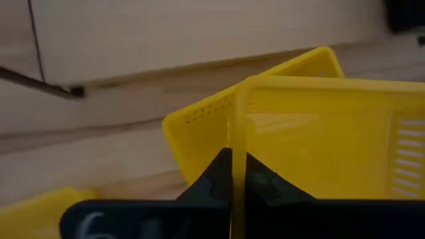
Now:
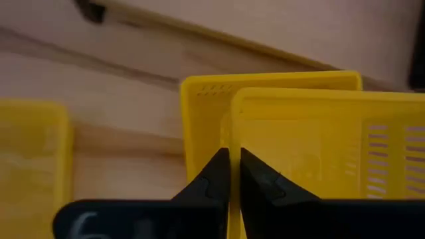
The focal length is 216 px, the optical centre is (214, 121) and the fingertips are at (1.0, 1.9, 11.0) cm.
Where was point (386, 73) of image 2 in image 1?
[361, 31]
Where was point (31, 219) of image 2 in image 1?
out of view
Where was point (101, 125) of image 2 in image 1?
[116, 180]
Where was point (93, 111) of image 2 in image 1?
[105, 172]
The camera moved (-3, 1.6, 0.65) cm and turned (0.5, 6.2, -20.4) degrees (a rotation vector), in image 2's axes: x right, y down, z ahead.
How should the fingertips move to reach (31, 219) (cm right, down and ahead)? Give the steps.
Same point in image 1: out of view, so can't triangulate
Estimated depth: about 16.2 cm
Right of the camera: about -13.9 cm
Down from the camera: about 7.5 cm
From the fingertips = (right, down, depth) - fingertips = (-13.9, 7.5, 16.2) - (1.0, 1.9, 11.0) = (-14.9, 5.6, 5.2) cm
Between the fingers? no
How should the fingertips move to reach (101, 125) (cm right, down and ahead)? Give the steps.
Same point in image 1: (116, 180)
Lens distortion: small
Without the rotation = (116, 180) rotated by (-0.5, -6.2, 20.4) degrees = (70, 141)
Parallax in x = 70 - 101 = -31 px
Pixels from centre = 70 - 214 = -144 px
Depth = (focal length * move right - pixels from centre * move ahead) / parallax = (216 * (-3) - (-144) * 0.65) / (-31) = (-648 - (-93.6)) / (-31) = -554.4 / (-31) = 17.9 cm
Right of the camera = (x - centre x) * depth / focal length = (101 - 214) * 17.9 / 216 = -9.4 cm
Down from the camera = (y - centre y) * depth / focal length = (125 - 121) * 17.9 / 216 = 0.3 cm
From the fingertips = (right, down, depth) - fingertips = (-9.4, 0.3, 17.9) - (1.0, 1.9, 11.0) = (-10.4, -1.6, 6.9) cm
Between the fingers? no
